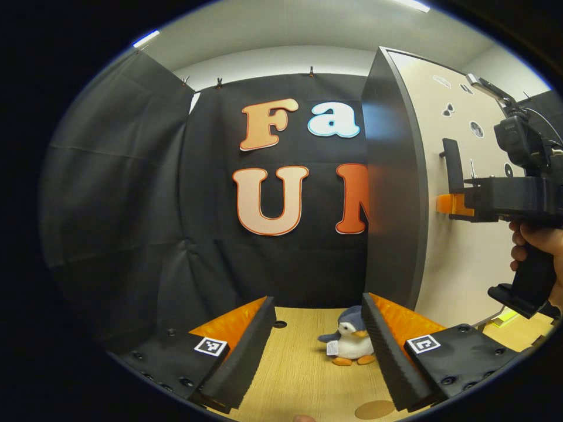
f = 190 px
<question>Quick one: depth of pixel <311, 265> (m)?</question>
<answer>Estimated at 0.684 m.</answer>
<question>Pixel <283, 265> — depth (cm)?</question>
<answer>Depth: 71.7 cm.</answer>
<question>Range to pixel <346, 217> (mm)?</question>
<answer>Somewhere near 655 mm.</answer>
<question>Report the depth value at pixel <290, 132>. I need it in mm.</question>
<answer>731 mm from the camera.</answer>
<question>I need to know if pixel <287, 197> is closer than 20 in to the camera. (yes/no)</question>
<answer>No.</answer>
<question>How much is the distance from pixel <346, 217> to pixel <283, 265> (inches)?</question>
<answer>It's about 12.9 in.</answer>
